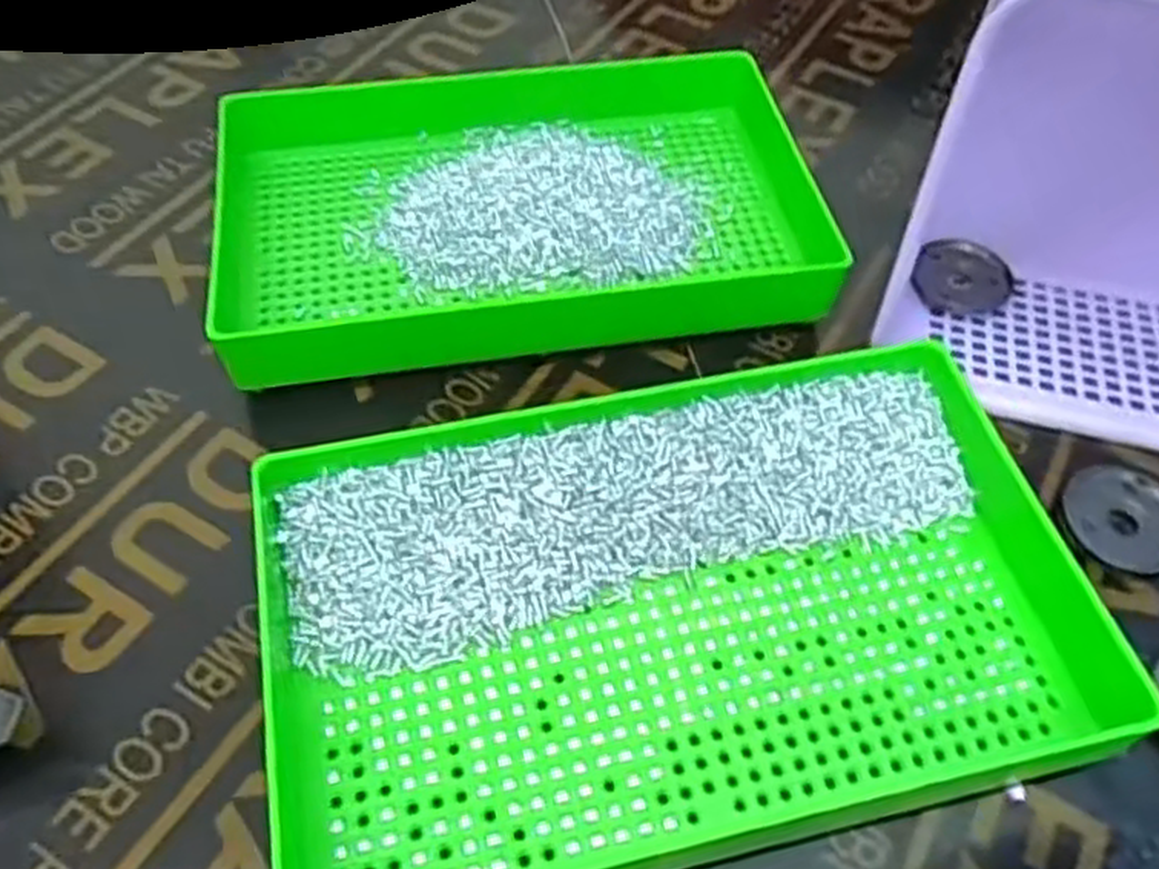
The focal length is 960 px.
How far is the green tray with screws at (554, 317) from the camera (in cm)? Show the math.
Edges: (212, 249), (824, 196)
Physical size ~ 26.8 cm
Apparent size = sqrt((824 - 212)**2 + (249 - 196)**2) = 614 px
Distance = focal length * physical size / apparent size = 960 * 26.8 / 614 = 41.9 cm
